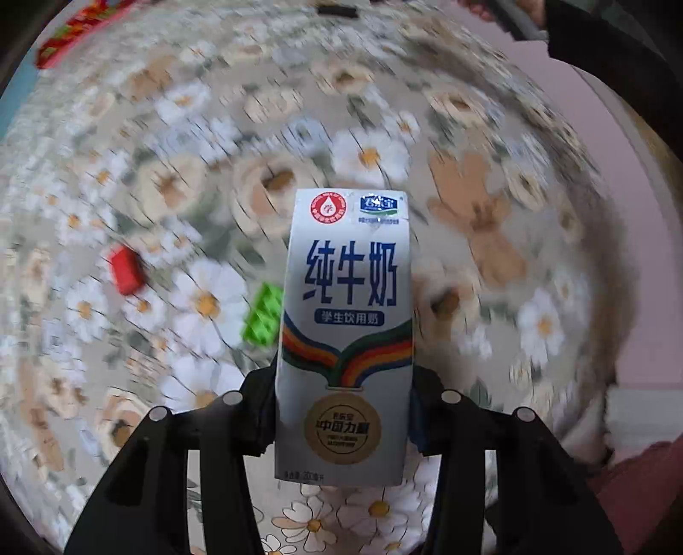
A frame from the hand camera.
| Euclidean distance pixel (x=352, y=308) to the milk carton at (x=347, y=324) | 0.6 centimetres. |
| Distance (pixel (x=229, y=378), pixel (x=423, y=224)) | 20.4 centimetres. |
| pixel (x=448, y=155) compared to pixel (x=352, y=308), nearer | Pixel (x=352, y=308). |
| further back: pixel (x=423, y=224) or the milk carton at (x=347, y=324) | Pixel (x=423, y=224). |
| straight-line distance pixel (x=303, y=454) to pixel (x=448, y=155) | 29.1 centimetres. |
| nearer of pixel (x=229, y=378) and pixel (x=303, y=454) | Pixel (x=303, y=454). |
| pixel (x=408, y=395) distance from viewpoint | 8.4 centimetres. |
